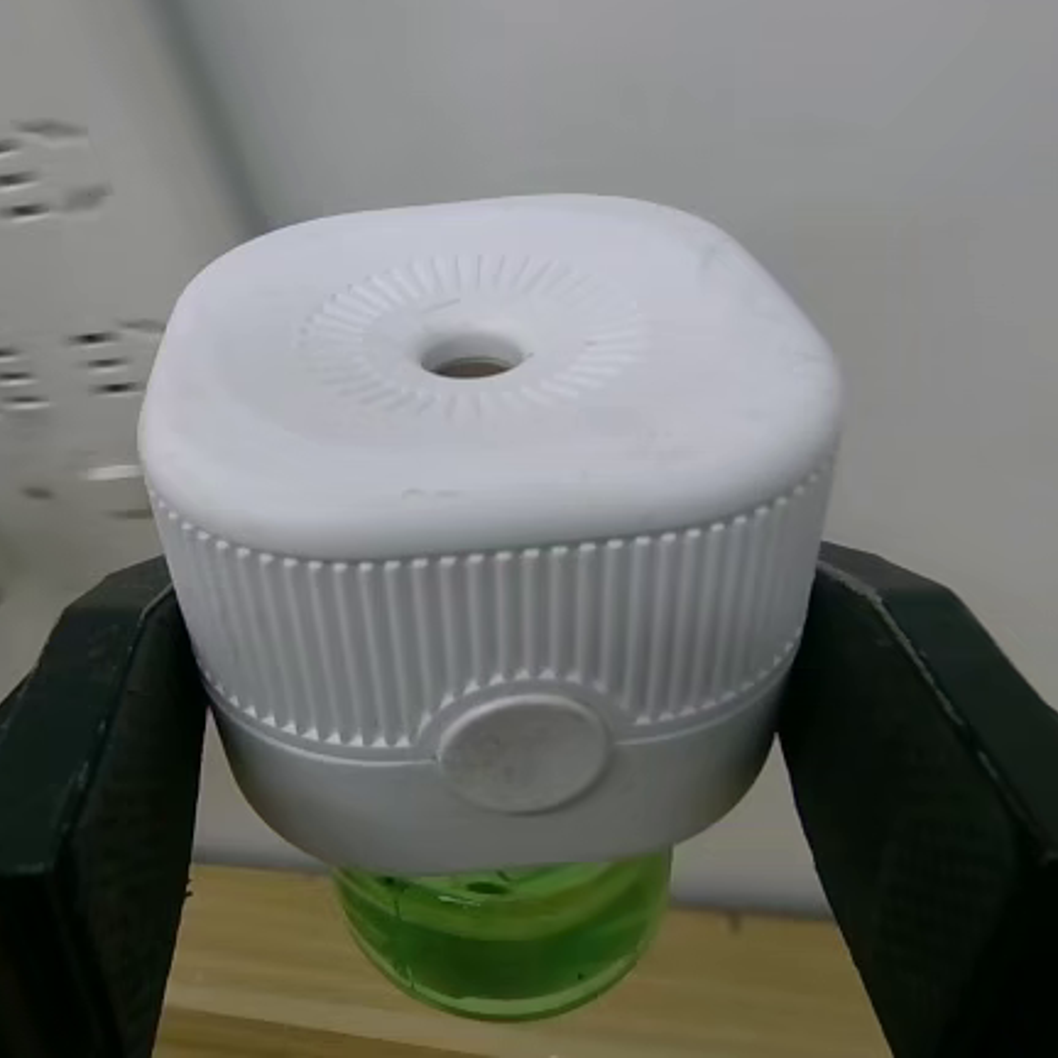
Input: I need the width of the mosquito repellent heater seen at 491,530. Give it in m. Roughly is fine.
Output: Around 0.05m.
Input: Give me a length estimate for the mosquito repellent heater seen at 491,530. Give it in m. Roughly is fine.
Output: Around 0.09m.
